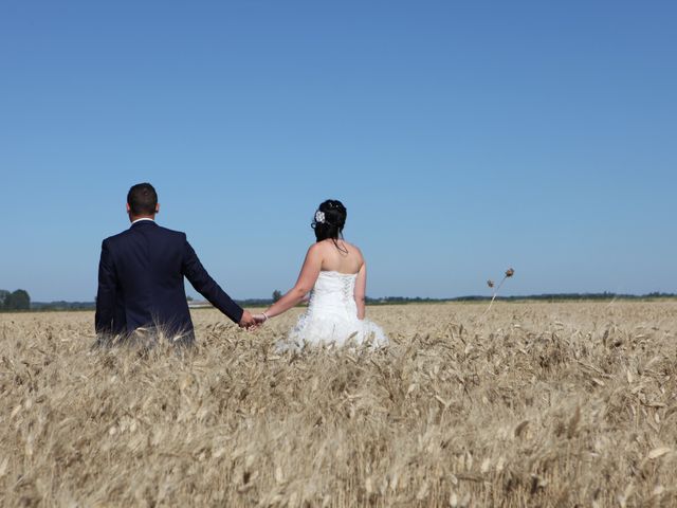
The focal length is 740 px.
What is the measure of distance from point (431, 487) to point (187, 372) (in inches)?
70.3

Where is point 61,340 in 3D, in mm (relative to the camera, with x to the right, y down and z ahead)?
(-2116, 659, 5648)

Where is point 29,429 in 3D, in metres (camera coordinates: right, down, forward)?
(-1.32, 0.75, 3.16)

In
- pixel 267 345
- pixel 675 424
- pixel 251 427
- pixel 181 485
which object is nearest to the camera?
pixel 181 485

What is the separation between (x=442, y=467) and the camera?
9.45 feet

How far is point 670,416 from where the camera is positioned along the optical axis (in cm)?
412

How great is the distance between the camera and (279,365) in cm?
469

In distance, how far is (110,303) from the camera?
6160mm

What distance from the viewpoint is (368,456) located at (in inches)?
123

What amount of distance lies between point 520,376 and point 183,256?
2936mm

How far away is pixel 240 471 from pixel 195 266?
12.6 feet

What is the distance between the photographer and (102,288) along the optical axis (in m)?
6.15

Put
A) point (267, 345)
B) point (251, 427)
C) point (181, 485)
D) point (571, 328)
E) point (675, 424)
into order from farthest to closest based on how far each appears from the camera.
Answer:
point (571, 328) > point (267, 345) > point (675, 424) > point (251, 427) > point (181, 485)

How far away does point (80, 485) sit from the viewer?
273 cm

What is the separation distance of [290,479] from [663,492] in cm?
146

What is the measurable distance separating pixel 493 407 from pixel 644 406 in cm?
92

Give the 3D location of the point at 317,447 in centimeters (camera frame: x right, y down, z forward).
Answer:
(-9, 80, 307)

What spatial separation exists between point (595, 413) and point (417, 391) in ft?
3.50

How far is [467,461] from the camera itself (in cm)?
290

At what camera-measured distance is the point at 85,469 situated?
2791mm

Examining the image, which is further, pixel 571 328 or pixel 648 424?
pixel 571 328

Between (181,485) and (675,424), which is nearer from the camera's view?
(181,485)

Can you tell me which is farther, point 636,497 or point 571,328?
point 571,328
